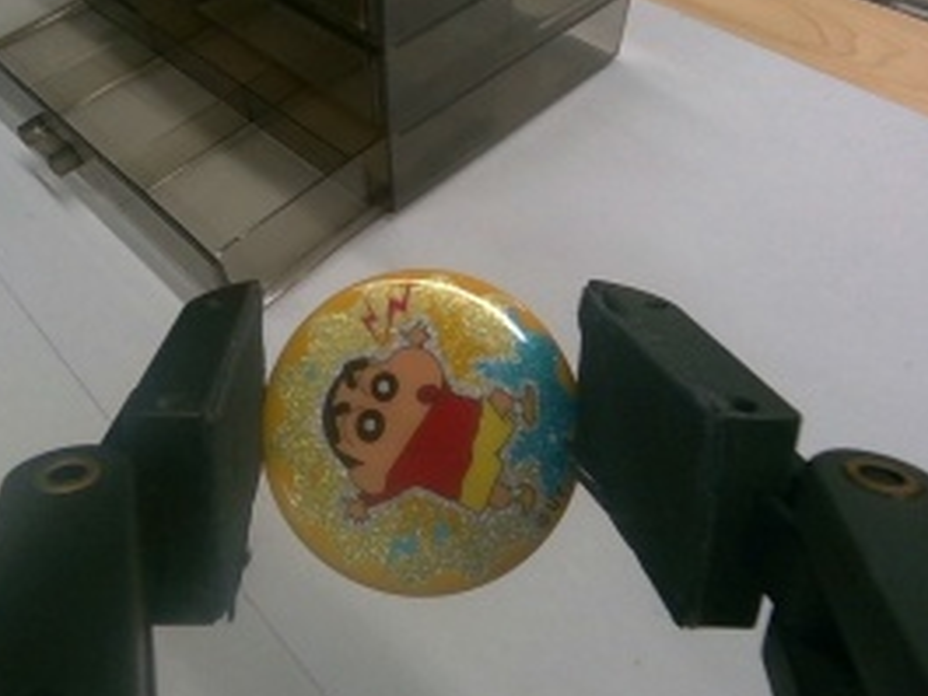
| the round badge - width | 3.6 cm |
